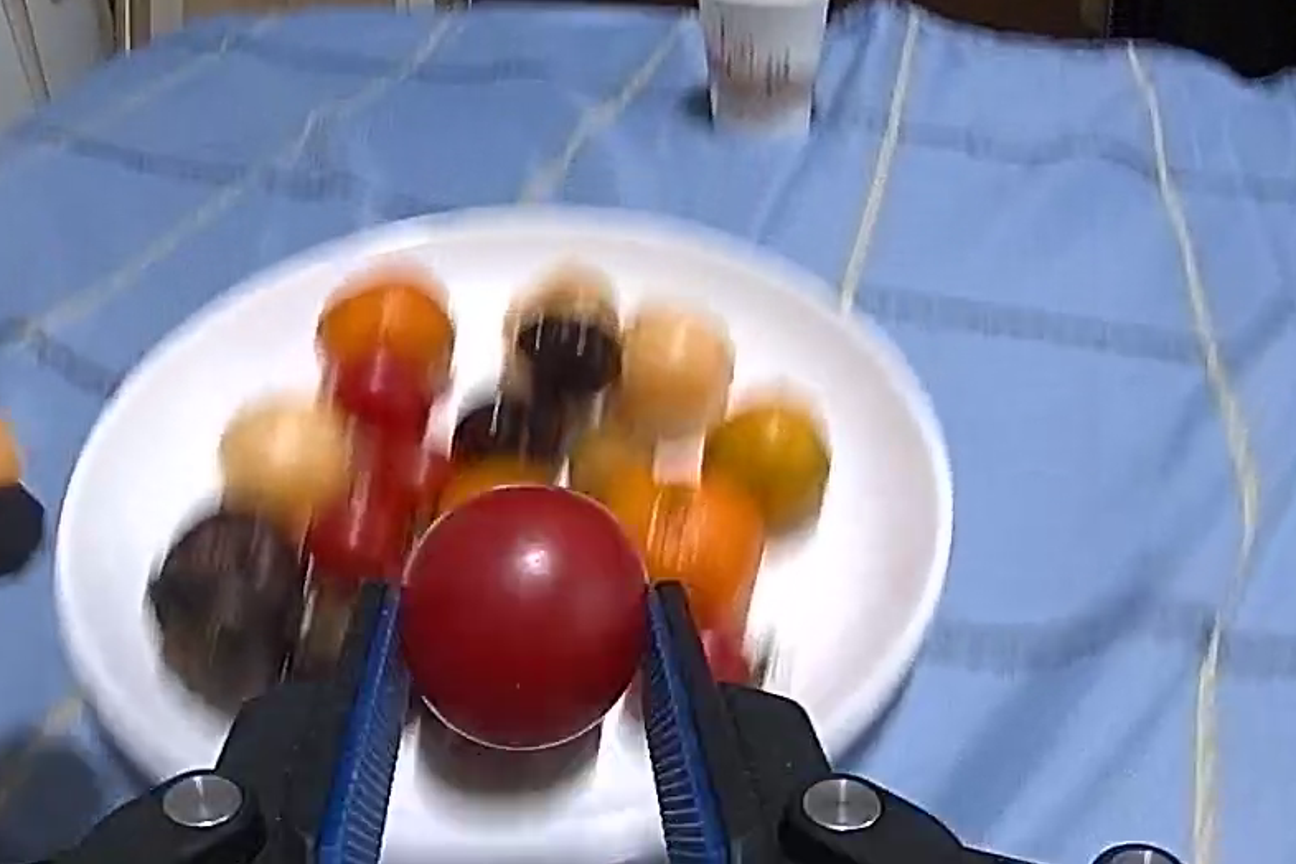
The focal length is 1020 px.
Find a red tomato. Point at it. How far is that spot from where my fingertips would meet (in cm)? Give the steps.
Where the fingertips would meet: pixel (534, 636), depth ~ 12.9 cm
Red tomato: pixel (521, 614), depth ~ 11.2 cm
Ahead = object depth - fingertip depth = 11.2 - 12.9 = -1.7 cm
Right of the fingertips ~ -0.2 cm
Down from the fingertips ~ -0.8 cm
Total distance = sqrt(ahead**2 + right**2 + down**2) = sqrt((-1.7)**2 + (-0.2)**2 + (-0.8)**2) = 1.9 cm
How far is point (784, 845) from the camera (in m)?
0.076
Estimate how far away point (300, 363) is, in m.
0.361
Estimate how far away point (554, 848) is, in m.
0.187
